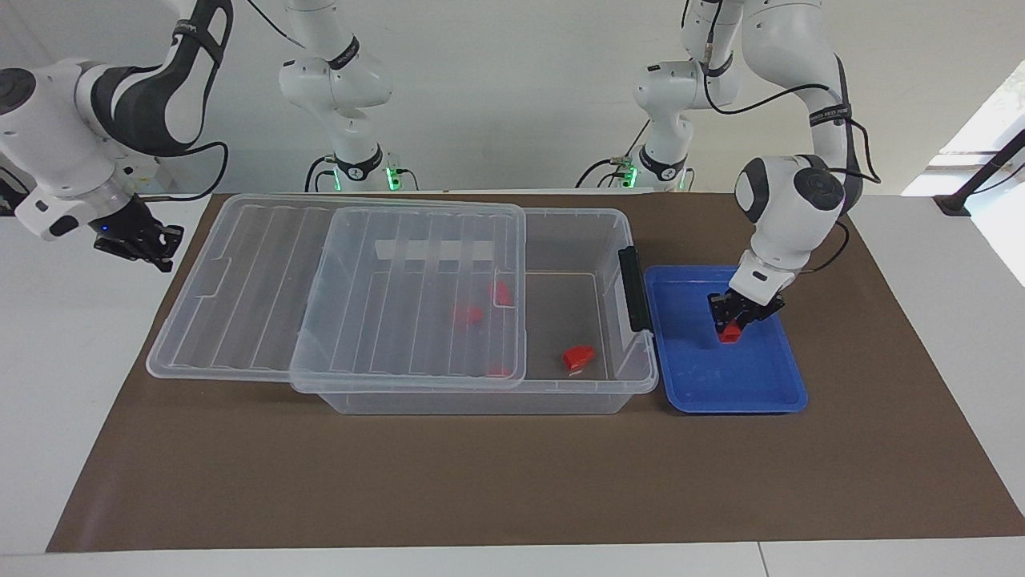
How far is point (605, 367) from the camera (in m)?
0.97
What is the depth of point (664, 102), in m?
1.13
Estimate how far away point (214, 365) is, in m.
0.76
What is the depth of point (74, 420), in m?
0.89
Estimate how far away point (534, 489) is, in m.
0.84
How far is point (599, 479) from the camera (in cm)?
84.7
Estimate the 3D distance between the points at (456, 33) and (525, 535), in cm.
141.9
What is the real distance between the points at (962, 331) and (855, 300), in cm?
21.6
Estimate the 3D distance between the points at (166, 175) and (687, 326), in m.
1.98
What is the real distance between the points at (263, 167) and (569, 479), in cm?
172.5
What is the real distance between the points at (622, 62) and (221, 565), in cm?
167.5
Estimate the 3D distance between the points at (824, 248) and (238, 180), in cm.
203.2
